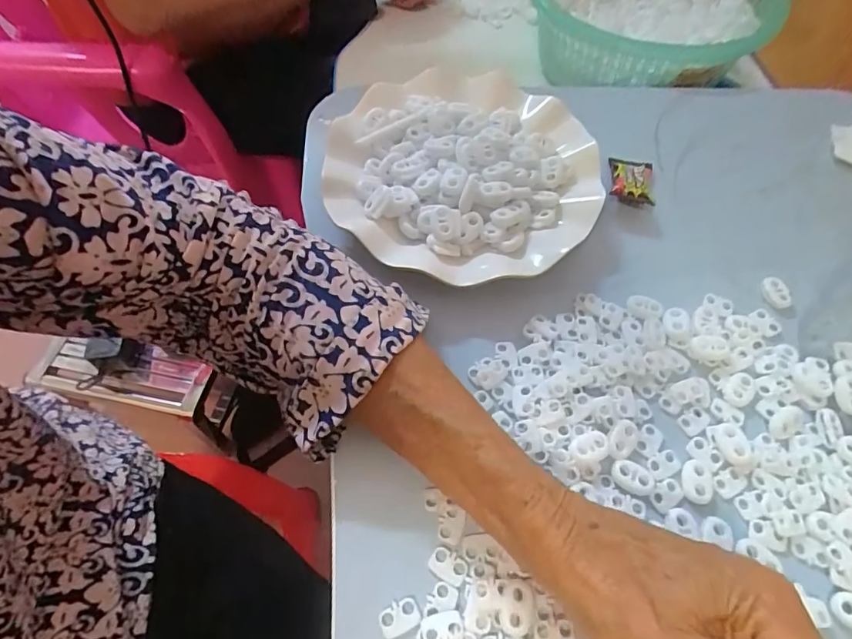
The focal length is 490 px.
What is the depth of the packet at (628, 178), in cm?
35.3
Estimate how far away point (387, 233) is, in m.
0.318
